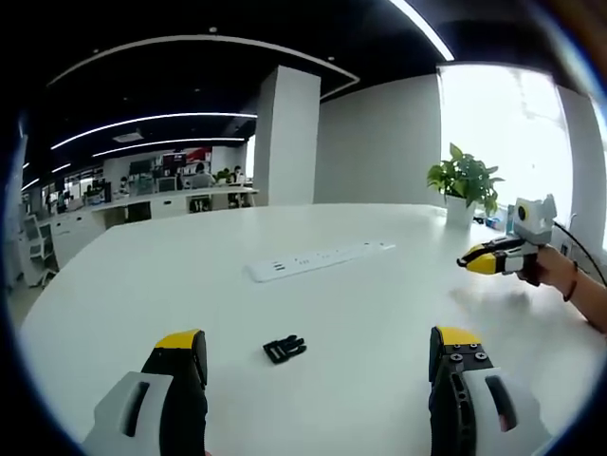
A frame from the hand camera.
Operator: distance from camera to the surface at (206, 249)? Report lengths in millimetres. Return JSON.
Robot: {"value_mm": 339}
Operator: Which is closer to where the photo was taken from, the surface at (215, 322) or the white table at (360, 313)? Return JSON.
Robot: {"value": "surface at (215, 322)"}
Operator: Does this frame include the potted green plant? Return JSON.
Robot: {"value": true}
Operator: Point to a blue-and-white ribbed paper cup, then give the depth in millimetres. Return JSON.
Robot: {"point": null, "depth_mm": null}
